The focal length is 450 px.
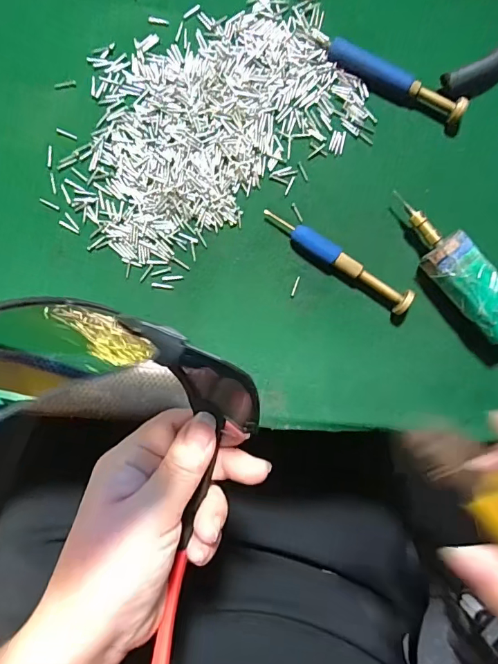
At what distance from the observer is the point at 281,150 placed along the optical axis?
10.48 inches

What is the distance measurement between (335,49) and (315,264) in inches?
5.00

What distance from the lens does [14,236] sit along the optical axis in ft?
0.83

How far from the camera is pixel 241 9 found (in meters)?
0.27

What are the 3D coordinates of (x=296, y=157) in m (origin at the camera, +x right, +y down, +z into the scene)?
(0.028, -0.104, 0.267)

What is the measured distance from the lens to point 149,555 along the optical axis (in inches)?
7.41

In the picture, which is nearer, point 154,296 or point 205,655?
point 154,296

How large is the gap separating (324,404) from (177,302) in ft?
0.34

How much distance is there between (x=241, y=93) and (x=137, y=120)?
63 millimetres

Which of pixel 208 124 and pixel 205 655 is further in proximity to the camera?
pixel 205 655

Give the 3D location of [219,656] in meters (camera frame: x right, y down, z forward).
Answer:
(-0.019, 0.211, 0.293)

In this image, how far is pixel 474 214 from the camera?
0.28 metres

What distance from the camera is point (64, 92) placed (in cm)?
25.7

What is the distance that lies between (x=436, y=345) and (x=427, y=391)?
28 millimetres

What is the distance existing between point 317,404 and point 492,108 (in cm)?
21.3

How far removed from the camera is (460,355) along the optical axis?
0.28 m

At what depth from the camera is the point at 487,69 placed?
10.38 inches

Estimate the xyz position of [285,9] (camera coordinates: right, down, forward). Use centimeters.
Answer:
(2.2, -19.1, 26.7)

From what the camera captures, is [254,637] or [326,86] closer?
[326,86]

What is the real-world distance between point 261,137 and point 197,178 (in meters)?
0.04

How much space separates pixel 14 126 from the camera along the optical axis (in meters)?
0.26
